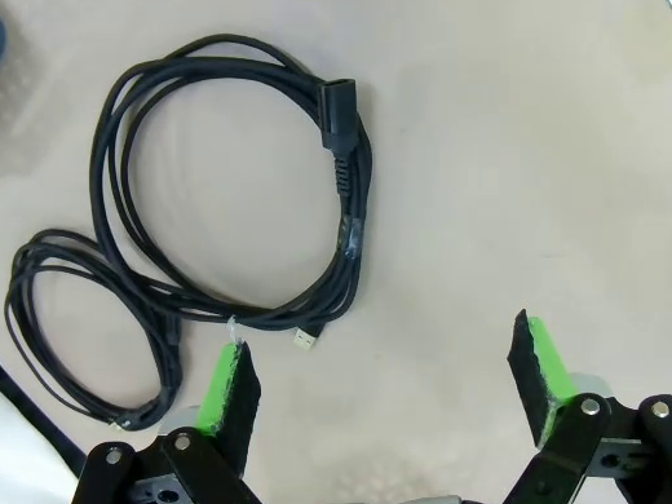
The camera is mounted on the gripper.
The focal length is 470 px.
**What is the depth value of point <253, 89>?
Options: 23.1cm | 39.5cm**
23.1cm

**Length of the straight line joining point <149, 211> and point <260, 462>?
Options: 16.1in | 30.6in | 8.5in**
8.5in

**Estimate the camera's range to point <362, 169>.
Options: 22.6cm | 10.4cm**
22.6cm

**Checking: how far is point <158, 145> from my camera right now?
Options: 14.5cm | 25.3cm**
25.3cm

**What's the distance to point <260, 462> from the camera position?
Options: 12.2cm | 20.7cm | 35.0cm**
35.0cm

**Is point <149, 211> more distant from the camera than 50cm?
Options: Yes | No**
No

